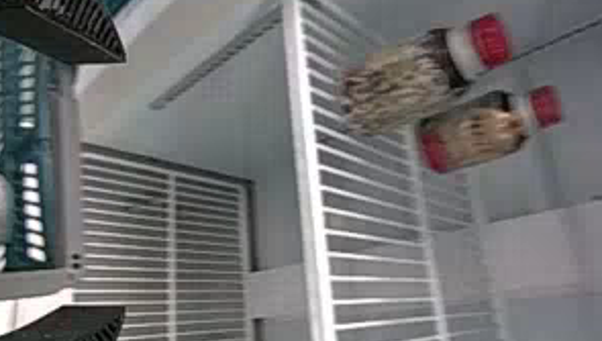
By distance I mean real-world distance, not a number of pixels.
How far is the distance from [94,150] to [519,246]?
0.624 m

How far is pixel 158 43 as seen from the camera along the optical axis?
1.546 feet

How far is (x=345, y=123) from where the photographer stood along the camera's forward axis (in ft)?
1.262

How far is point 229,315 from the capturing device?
796mm

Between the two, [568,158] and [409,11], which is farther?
[568,158]

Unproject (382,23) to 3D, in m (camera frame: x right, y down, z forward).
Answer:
(0.086, -0.157, 0.480)

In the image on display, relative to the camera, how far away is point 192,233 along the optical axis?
0.795 meters

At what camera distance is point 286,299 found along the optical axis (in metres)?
0.771

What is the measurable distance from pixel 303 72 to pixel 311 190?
0.099 meters

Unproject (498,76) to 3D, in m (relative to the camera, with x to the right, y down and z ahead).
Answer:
(0.261, -0.124, 0.600)

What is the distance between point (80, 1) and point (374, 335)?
2.019ft

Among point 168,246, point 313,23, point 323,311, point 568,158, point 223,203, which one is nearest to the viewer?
point 323,311

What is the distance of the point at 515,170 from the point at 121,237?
585mm

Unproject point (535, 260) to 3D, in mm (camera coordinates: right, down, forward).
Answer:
(271, 105, 520)

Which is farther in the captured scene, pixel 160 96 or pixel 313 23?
pixel 160 96

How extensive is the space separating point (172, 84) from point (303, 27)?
0.223 meters

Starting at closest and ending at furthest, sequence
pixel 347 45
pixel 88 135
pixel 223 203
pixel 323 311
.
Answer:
pixel 323 311 → pixel 347 45 → pixel 88 135 → pixel 223 203

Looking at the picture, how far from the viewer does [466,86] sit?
34.2 centimetres

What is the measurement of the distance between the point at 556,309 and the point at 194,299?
0.538m

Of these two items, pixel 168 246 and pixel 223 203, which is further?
pixel 223 203

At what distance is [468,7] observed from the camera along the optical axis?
474 mm

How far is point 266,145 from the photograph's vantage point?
77.1cm

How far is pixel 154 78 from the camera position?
53.1 cm
